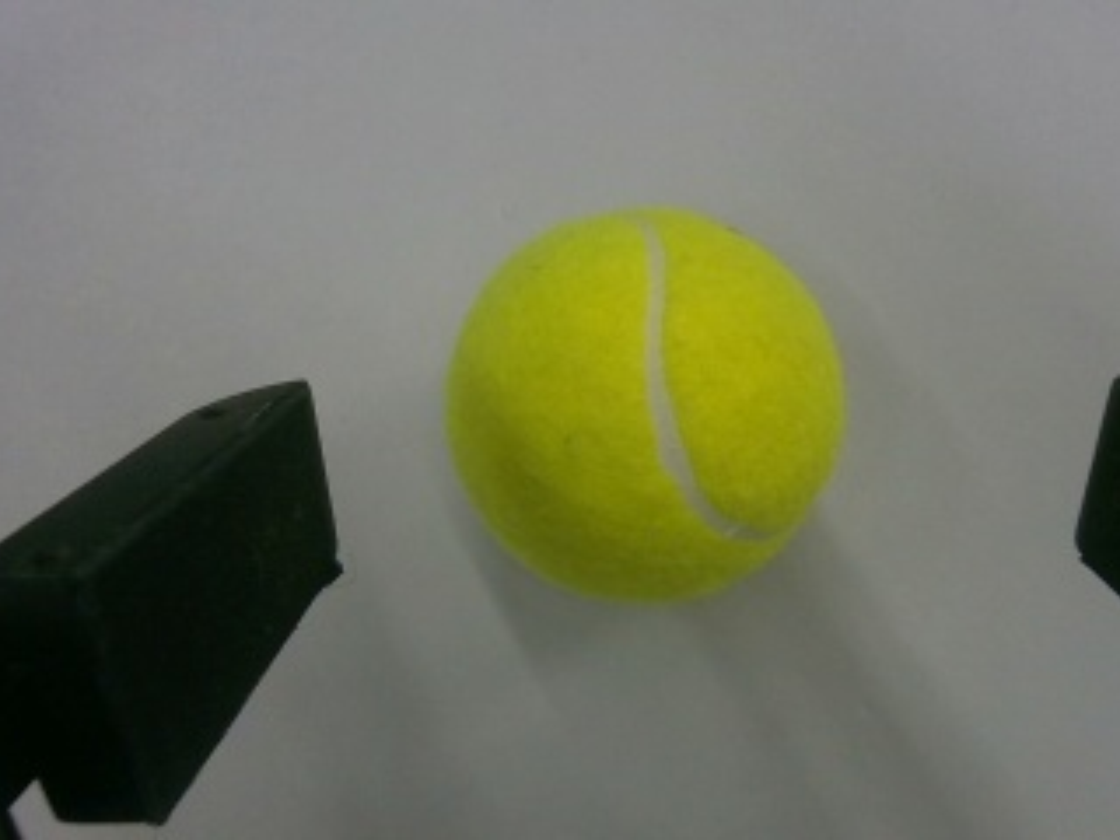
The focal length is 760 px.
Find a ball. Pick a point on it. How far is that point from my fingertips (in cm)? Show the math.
Where the fingertips would meet: pixel (710, 463), depth ≈ 11.2 cm
Ball: pixel (645, 400), depth ≈ 10.3 cm
Ahead = object depth − fingertip depth = 10.3 − 11.2 = -0.9 cm
Right of the fingertips ≈ -0.9 cm
Down from the fingertips ≈ -0.9 cm
Total distance = √(ahead² + right² + down²) = √((-0.9)² + (-0.9)² + (-0.9)²) = 1.6 cm
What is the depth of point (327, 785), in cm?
14.6
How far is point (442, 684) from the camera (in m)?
0.152
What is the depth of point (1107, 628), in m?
0.152
